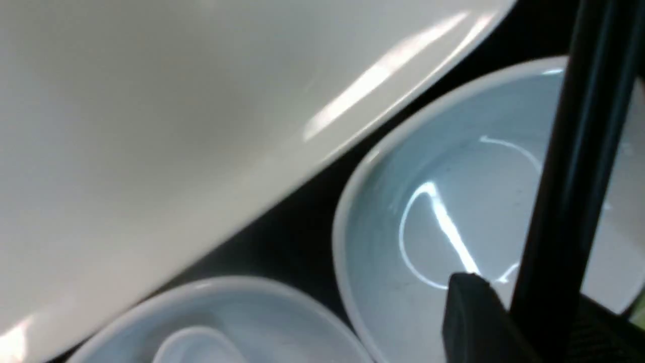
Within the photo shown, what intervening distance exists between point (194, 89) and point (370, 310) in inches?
4.71

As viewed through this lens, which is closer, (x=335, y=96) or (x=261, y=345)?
(x=335, y=96)

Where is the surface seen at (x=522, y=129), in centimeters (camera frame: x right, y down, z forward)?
(7.5, -2.4, 18.1)

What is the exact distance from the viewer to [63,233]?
0.16 meters

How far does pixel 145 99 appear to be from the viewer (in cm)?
15.2

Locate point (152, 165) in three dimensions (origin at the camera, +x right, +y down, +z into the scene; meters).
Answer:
(-0.063, -0.009, 0.162)

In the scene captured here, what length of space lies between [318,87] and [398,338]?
124 millimetres

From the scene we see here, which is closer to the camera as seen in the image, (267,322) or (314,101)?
(314,101)

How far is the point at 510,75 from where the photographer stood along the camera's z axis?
15.5cm

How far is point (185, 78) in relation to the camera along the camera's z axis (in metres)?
0.15

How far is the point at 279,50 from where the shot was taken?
153mm

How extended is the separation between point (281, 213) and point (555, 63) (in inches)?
4.37

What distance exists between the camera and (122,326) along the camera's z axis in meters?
0.18

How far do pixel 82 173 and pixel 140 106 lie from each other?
1.25 inches

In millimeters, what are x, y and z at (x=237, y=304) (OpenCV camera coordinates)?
(-39, 47, 186)

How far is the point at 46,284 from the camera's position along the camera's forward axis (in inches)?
6.57

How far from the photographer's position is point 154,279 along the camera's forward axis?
0.559ft

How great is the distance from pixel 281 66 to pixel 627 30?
0.10m

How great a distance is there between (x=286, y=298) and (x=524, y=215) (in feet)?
0.36

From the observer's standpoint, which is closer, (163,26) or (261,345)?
(163,26)

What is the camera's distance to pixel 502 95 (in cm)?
16.3
